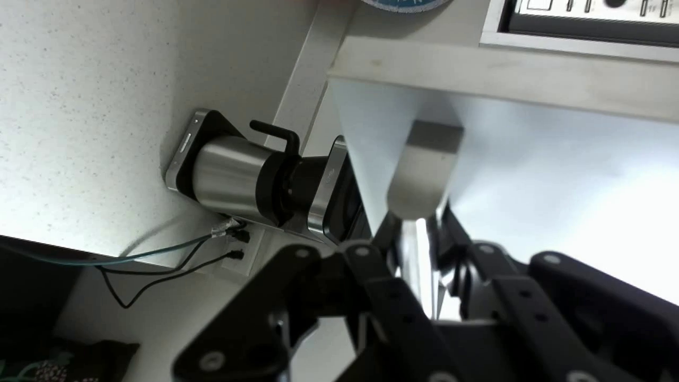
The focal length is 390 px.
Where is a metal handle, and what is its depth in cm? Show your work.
Pixel: (277, 131)
Edge pixels: (261, 121), (299, 149)
Size in the image = √((299 - 261)² + (149 - 121)²) = 47 px
True size ≈ 9.4 cm
Distance = focal length · true size / size in the image = 390 · 9.4 / 47 = 78.0 cm
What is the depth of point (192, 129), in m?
0.747
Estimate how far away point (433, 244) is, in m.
0.139
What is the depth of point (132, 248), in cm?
69.3
